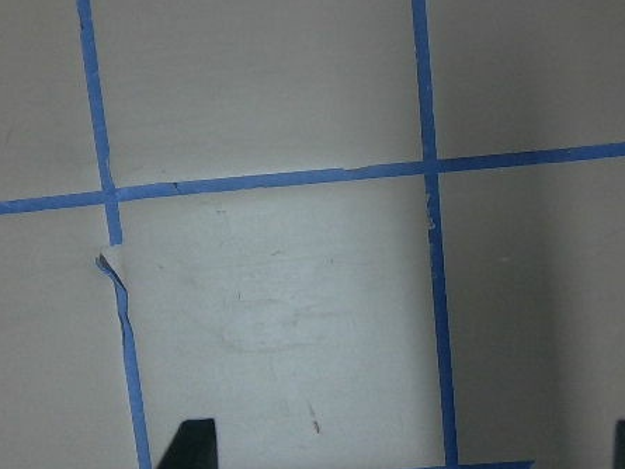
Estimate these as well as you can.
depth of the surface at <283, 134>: 48 cm.
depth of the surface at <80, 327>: 52 cm.
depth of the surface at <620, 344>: 48 cm.
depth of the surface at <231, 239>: 50 cm.
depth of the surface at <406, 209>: 48 cm.
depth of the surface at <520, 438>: 50 cm.
